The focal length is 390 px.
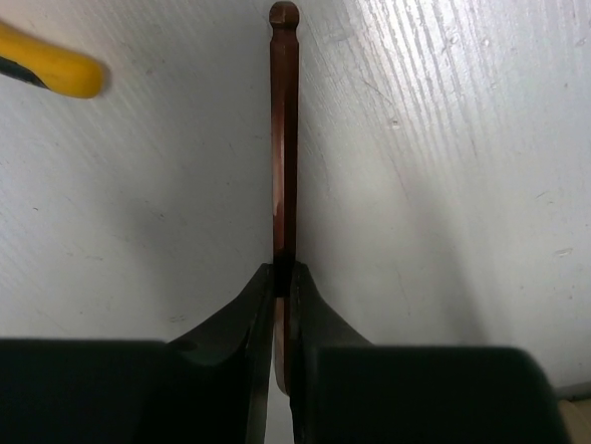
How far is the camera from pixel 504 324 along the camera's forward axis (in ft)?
0.529

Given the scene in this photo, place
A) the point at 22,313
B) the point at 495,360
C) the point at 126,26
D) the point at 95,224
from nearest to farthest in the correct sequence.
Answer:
the point at 495,360
the point at 126,26
the point at 95,224
the point at 22,313

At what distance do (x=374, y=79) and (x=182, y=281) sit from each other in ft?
0.331

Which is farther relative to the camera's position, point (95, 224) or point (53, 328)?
point (53, 328)

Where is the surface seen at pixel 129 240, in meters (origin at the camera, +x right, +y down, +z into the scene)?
(-0.061, 0.007, 0.144)

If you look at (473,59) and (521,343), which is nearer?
(473,59)

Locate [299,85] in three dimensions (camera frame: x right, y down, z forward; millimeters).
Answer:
(1, -40, 116)

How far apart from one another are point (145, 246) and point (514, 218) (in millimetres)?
133

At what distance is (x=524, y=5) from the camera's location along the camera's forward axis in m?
0.104

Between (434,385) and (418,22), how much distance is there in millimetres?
104

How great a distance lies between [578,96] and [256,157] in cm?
9.9

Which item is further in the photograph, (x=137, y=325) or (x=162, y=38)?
(x=137, y=325)

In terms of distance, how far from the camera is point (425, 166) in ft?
0.418

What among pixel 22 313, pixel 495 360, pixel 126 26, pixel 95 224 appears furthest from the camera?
pixel 22 313

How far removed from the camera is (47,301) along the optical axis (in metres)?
0.160

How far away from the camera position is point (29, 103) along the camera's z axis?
0.395 ft

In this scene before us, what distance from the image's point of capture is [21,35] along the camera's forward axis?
10.4cm

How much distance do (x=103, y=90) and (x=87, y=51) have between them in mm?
11

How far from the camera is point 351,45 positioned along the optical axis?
0.361 feet

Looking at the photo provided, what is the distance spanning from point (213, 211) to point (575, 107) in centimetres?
11.9

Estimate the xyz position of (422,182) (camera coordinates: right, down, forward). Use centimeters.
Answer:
(4.2, -1.3, 13.0)

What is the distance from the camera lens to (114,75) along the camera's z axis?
115 millimetres

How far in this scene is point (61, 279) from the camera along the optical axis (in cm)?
15.4
